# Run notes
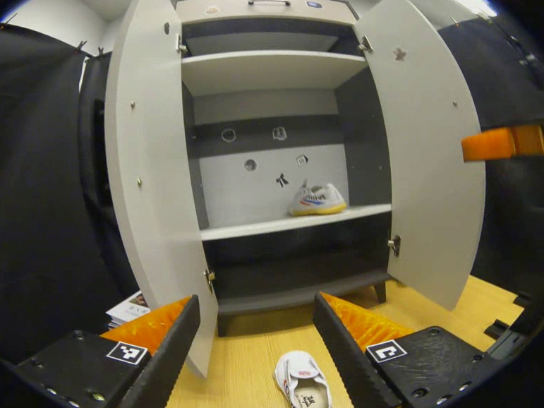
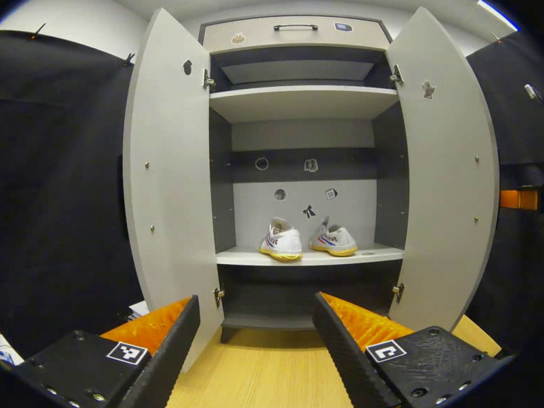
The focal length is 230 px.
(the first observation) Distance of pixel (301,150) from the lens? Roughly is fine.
69 cm.
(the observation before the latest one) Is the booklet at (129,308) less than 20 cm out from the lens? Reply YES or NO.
NO.
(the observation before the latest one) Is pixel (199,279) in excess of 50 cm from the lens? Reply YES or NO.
NO.
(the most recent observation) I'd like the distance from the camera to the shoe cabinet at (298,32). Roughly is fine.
41 cm.
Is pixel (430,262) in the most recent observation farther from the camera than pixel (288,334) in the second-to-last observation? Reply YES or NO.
NO.
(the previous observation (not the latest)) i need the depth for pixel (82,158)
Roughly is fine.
70 cm.
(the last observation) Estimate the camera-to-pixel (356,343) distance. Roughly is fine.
8 cm.
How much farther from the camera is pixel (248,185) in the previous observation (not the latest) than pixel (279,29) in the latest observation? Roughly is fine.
27 cm.
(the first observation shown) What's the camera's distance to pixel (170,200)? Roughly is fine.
30 cm.
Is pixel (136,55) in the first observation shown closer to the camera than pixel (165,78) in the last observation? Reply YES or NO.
YES.
